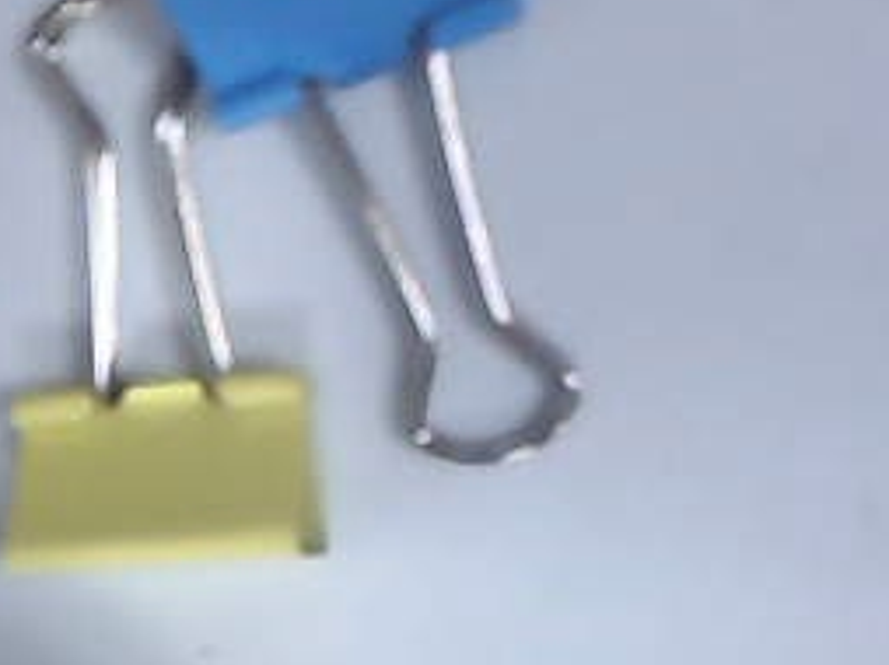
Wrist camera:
The range from the camera to the yellow clip near (x=169, y=474) is 13 cm.
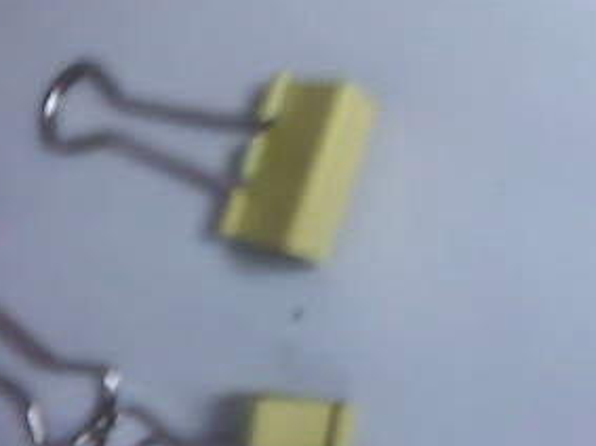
The range from the camera to the yellow clip near (x=298, y=173) is 14 cm.
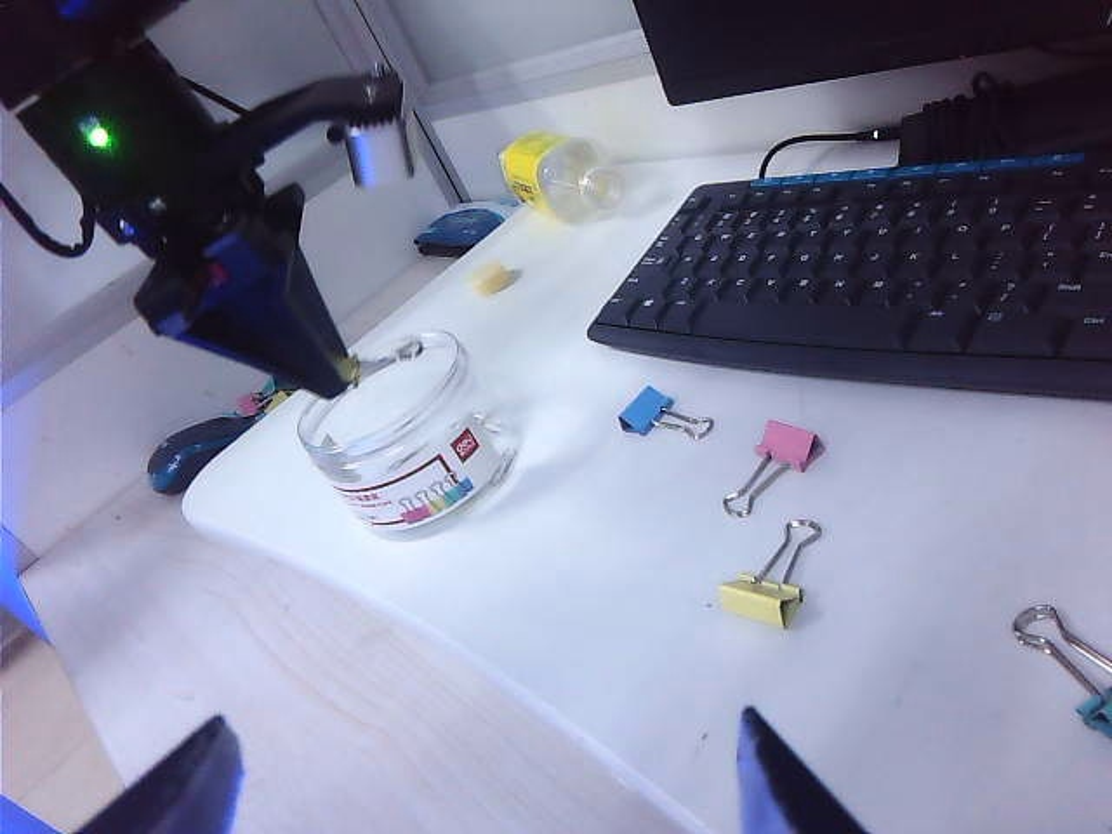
The range from the camera to the yellow-capped bottle is 64 cm.
